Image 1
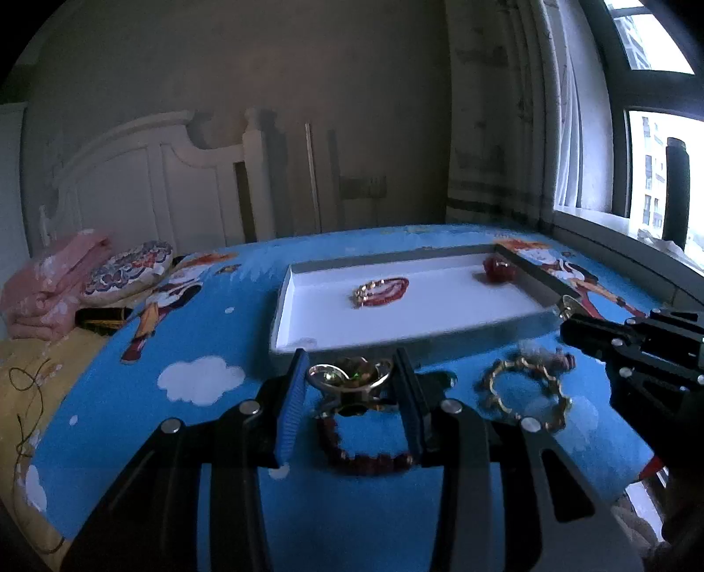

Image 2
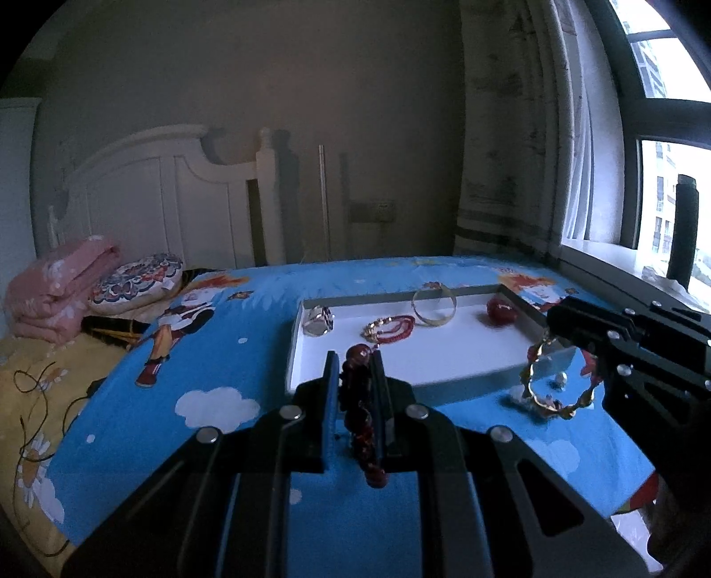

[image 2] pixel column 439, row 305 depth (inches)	14.5
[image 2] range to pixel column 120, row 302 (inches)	22.0
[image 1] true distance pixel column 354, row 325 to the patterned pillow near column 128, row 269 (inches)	28.5
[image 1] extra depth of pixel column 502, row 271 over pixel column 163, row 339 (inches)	1.8
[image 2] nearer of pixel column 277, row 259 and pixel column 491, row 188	pixel column 491, row 188
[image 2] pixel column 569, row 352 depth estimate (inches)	8.5
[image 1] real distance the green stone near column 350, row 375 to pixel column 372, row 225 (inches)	38.7
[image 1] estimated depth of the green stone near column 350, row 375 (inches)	4.4
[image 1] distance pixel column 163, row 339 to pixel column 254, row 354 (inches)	5.1
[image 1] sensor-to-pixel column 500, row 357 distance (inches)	7.7
